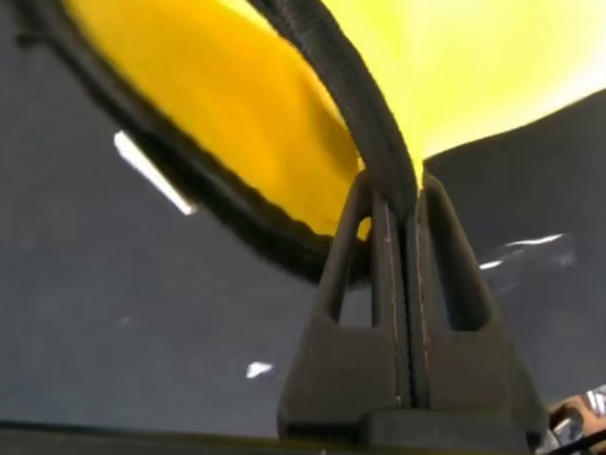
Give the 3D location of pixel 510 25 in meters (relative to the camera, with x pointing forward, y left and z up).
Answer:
(0.205, -0.096, 0.094)

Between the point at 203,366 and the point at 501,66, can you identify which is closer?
the point at 501,66

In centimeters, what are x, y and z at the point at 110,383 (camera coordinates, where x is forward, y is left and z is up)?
(32.6, 12.9, -10.5)

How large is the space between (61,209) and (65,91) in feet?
0.21

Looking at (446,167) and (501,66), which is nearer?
(501,66)

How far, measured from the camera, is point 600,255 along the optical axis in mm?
270

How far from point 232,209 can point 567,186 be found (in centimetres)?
19.0

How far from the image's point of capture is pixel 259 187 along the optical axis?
26.2 cm

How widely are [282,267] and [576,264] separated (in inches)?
7.13

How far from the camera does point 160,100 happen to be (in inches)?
9.42

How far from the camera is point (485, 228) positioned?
26.2 centimetres

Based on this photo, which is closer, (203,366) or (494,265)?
(494,265)

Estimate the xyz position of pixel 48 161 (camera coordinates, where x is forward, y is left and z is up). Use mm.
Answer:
(250, 130, 34)

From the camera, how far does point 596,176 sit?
0.24 meters

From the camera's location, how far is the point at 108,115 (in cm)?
23.8

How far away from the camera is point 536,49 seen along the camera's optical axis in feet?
0.69

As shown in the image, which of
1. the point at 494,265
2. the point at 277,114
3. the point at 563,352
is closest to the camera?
the point at 277,114

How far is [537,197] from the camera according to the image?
0.25 meters

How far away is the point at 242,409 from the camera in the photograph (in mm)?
339

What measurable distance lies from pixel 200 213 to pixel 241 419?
168 mm

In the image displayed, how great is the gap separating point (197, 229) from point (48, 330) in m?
0.12

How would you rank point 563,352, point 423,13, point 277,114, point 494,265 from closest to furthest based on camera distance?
point 423,13
point 277,114
point 494,265
point 563,352

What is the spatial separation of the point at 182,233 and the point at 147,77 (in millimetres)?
85
